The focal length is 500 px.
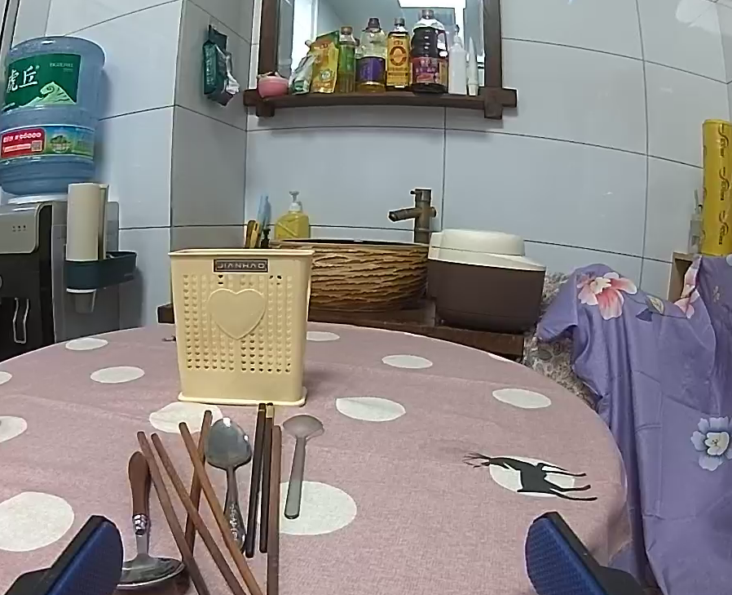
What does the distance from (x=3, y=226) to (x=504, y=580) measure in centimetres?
111.9

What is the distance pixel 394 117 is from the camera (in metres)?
1.384

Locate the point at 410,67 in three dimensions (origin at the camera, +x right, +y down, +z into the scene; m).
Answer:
(0.129, -0.629, 1.262)

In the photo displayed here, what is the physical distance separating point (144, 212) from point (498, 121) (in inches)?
38.15

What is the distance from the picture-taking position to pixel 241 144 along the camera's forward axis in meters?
1.443

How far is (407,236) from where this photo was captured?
1.423 meters

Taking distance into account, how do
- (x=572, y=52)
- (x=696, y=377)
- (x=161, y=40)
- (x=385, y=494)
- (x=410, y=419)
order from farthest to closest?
(x=572, y=52) > (x=161, y=40) > (x=696, y=377) > (x=410, y=419) > (x=385, y=494)

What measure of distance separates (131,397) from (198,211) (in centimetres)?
83.9

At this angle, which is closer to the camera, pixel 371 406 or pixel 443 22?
pixel 371 406

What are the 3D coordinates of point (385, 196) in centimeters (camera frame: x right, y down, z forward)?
(5.7, -29.0, 141.9)

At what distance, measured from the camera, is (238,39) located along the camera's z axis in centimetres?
134.7

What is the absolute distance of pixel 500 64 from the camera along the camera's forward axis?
1.270 m

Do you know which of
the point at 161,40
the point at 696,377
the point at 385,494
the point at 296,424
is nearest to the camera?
the point at 385,494

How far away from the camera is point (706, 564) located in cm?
59.0

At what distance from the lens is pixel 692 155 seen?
1.214 metres

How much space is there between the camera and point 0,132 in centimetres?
90.7

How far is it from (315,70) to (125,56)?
0.520 meters

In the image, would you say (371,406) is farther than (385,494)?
Yes

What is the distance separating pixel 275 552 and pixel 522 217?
1258 mm

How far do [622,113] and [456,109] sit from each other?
489 mm

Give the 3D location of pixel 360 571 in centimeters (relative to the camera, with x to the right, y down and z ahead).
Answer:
(-0.1, 14.9, 24.6)

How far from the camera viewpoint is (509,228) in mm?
1363
